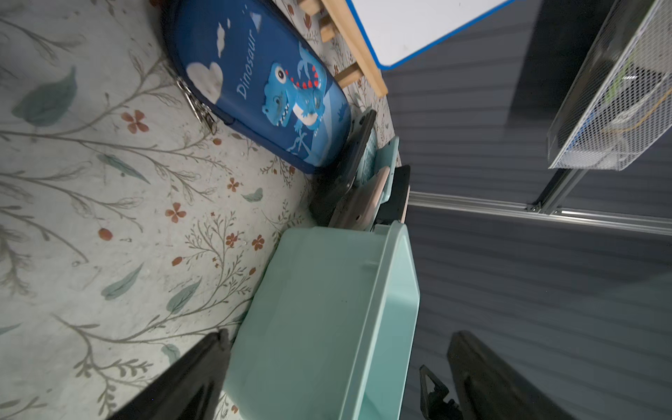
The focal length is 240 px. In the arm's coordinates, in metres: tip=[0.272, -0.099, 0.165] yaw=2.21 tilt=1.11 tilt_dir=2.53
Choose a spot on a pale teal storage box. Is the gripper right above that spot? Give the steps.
Pale teal storage box: pixel (320, 352)
Going straight down, the gripper lands at: (143, 268)
Offset right in the image ≈ 0.068 m
Offset up in the image ≈ -0.073 m
Image right, in the arm's axes = (cos(yaw), sin(yaw)) = (cos(2.21), sin(2.21)) = (-0.597, 0.803)
Image up, in the arm's axes = (-sin(yaw), cos(yaw)) = (-0.803, -0.597)
Move = offset right * image right + offset up * image up = 0.068 * (-0.597, 0.803) + (-0.073) * (-0.803, -0.597) = (0.018, 0.098) m
Goal = tip + move = (0.272, -0.099) + (0.018, 0.098) = (0.290, -0.001) m
Length of the move = sqrt(0.018^2 + 0.098^2) = 0.100 m
Lined up (within 0.02 m)? 0.100 >= 0.02, so no
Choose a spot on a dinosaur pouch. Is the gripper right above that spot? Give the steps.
Dinosaur pouch: pixel (253, 76)
Going straight down, the gripper lands at: (143, 268)
Offset right in the image ≈ 0.072 m
Offset up in the image ≈ 0.131 m
Image right, in the arm's axes = (cos(yaw), sin(yaw)) = (cos(2.21), sin(2.21)) = (-0.597, 0.803)
Image up, in the arm's axes = (-sin(yaw), cos(yaw)) = (-0.803, -0.597)
Move = offset right * image right + offset up * image up = 0.072 * (-0.597, 0.803) + 0.131 * (-0.803, -0.597) = (-0.148, -0.020) m
Goal = tip + move = (0.272, -0.099) + (-0.148, -0.020) = (0.124, -0.119) m
Length of the move = sqrt((-0.148)^2 + (-0.020)^2) = 0.149 m
Lined up (within 0.02 m)? 0.149 >= 0.02, so no
